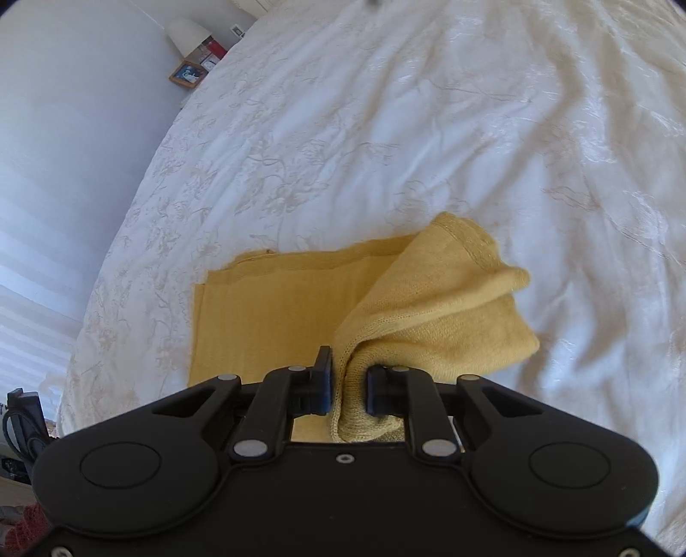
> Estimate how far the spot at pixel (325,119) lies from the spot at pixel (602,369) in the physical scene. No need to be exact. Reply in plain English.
A straight line from the spot at pixel (602,369) to the spot at pixel (325,119) would be 43 cm long.
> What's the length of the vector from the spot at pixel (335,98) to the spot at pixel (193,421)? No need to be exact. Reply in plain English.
Taking depth into account, the spot at pixel (335,98) and the spot at pixel (193,421) are 47 cm apart.
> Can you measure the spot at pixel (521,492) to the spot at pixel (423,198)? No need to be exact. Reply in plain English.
The actual distance between the spot at pixel (521,492) and the spot at pixel (423,198) is close to 26 cm.
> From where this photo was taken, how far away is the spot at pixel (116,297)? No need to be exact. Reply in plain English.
The range from the camera to the spot at pixel (116,297) is 56 cm.
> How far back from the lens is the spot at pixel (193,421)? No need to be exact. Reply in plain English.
The range from the camera to the spot at pixel (193,421) is 6 cm.
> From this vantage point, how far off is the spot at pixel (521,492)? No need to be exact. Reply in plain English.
Looking through the camera, the spot at pixel (521,492) is about 4 cm away.
